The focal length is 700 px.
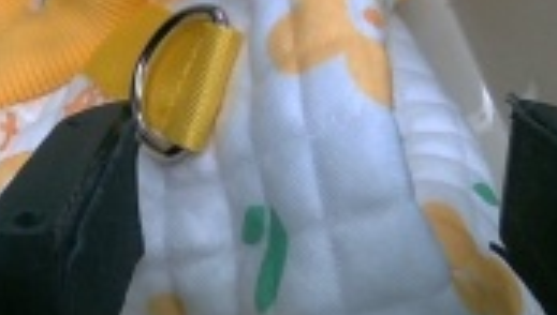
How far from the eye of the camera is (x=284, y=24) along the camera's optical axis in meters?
0.099

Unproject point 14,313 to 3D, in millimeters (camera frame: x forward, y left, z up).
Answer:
(68, 26, -15)

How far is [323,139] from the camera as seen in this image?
0.092 meters

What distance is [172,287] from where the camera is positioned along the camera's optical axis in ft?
0.354

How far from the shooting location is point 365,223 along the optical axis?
3.53 inches

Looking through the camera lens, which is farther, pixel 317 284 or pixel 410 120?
pixel 410 120

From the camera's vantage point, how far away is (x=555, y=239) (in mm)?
86

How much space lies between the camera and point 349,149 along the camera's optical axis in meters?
0.091

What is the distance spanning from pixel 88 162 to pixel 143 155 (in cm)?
3.4

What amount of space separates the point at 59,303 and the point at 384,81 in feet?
0.165

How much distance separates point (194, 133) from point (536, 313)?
2.44 inches

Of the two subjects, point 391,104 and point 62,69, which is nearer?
point 391,104

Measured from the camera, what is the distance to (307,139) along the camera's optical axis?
3.68 inches

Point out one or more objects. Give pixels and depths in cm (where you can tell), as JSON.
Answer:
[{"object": "white quilted garment", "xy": [326, 126], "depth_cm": 9.2}, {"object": "metal ring", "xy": [185, 81]}]

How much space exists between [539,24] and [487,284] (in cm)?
9.0

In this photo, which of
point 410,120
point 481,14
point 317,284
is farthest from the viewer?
point 481,14

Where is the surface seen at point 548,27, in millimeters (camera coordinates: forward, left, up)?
(156, -60, 29)

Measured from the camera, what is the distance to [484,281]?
9.1 cm
